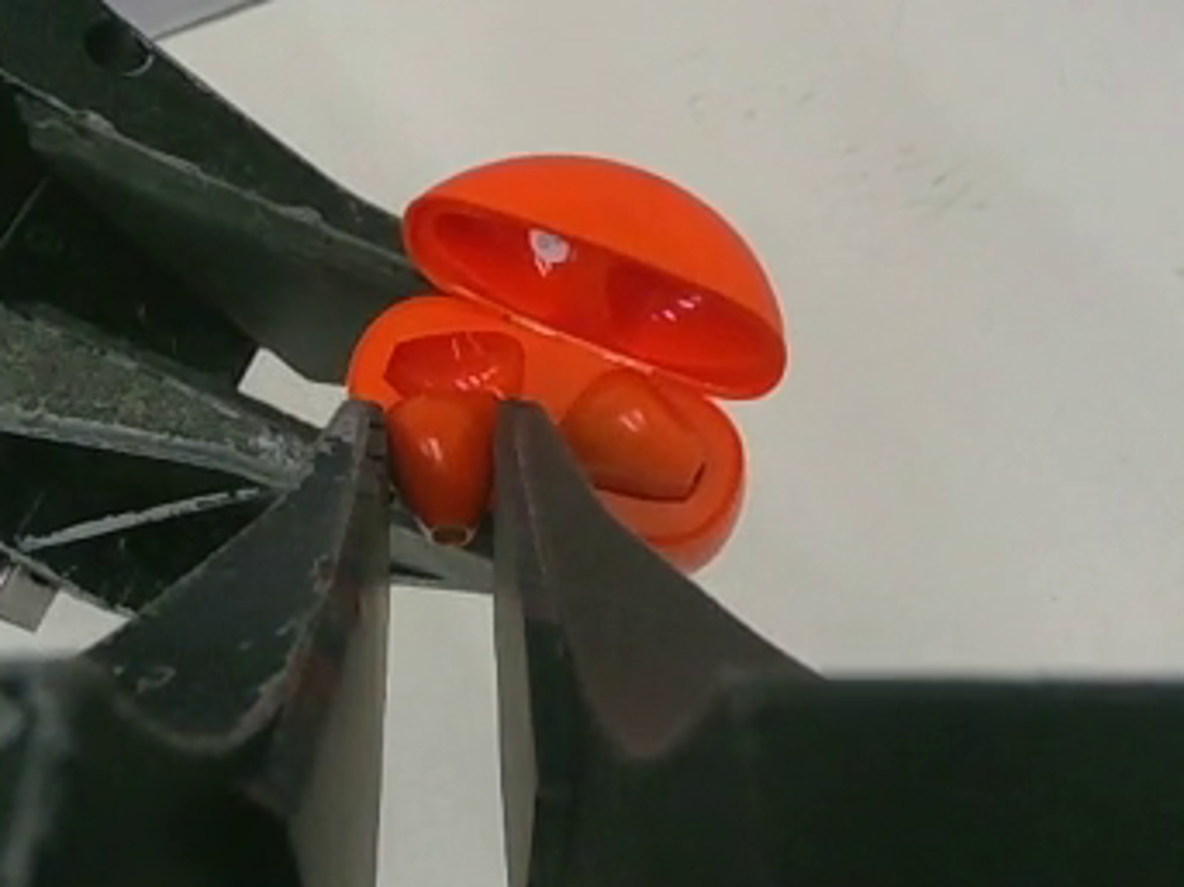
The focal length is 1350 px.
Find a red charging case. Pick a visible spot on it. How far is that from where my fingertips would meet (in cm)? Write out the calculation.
Where the fingertips would meet: pixel (444, 431), depth ≈ 14.9 cm
Red charging case: pixel (578, 270), depth ≈ 15.7 cm
Forward = object depth - fingertip depth = 15.7 - 14.9 = 0.8 cm
Right of the fingertips ≈ 1.6 cm
Down from the fingertips ≈ -1.8 cm
Distance = sqrt(forward^2 + right^2 + down^2) = sqrt(0.8^2 + 1.6^2 + (-1.8)^2) = 2.5 cm
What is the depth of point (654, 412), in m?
0.153
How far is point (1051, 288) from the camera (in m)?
0.523
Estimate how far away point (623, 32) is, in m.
0.638
